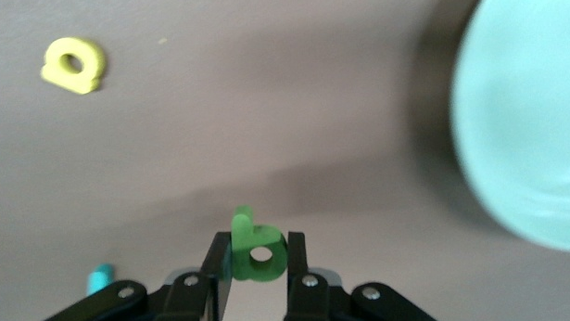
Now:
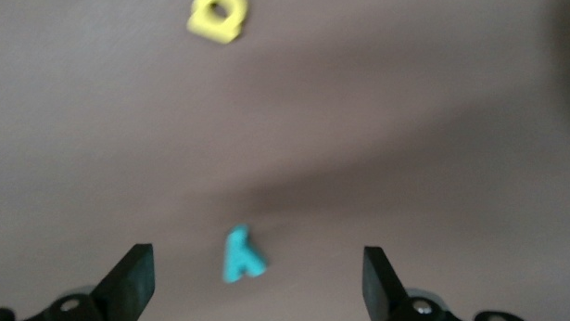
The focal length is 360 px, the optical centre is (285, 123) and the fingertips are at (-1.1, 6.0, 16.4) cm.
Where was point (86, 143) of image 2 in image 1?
out of view
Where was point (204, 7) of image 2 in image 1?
[57, 59]
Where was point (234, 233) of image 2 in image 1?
[96, 272]
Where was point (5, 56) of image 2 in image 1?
out of view
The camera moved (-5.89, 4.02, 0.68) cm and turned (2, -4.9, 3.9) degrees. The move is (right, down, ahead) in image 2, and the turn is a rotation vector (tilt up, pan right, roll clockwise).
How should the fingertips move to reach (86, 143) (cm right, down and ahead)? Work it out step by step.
Same point in image 1: out of view, so can't triangulate
Depth ≈ 20.4 cm
Right of the camera = (x − centre x) × depth ÷ focal length = (86 − 285) × 20.4 ÷ 360 = -11.3 cm
Down from the camera = (y − centre y) × depth ÷ focal length = (143 − 123) × 20.4 ÷ 360 = 1.1 cm
From the fingertips = (right, down, depth) − fingertips = (-11.3, 1.1, 20.4) − (-1.1, 6.0, 16.4) = (-10.2, -4.9, 4.0) cm
Would closing now pinch that exact spot? no
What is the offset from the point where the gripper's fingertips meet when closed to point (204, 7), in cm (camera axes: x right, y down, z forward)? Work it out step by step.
Same point in image 1: (57, 59)
Lens distortion: small
Corrected for the turn = (57, 59) rotated by (-2, 4.9, -3.9) degrees = (96, 88)
Disparity in x = 96 − 204 = -108 px
Pixels from centre = 96 − 285 = -189 px
Depth = (focal length × move right − pixels from centre × move ahead) ÷ disparity = (360 × (-5.89) − (-189) × 0.68) ÷ (-108) = (-2120.4 − (-128.52)) ÷ (-108) = -1991.88 ÷ (-108) = 18.4 cm
Right of the camera = (x − centre x) × depth ÷ focal length = (204 − 285) × 18.4 ÷ 360 = -4.1 cm
Down from the camera = (y − centre y) × depth ÷ focal length = (7 − 123) × 18.4 ÷ 360 = -5.9 cm
From the fingertips = (right, down, depth) − fingertips = (-4.1, -5.9, 18.4) − (-1.1, 6.0, 16.4) = (-3.0, -11.9, 2.0) cm
Would closing now pinch that exact spot? no
